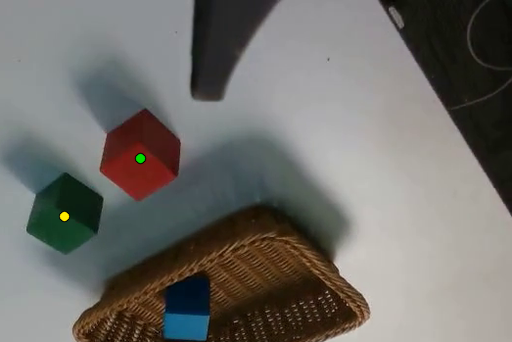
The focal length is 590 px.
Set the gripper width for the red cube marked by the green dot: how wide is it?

7.2 centimetres

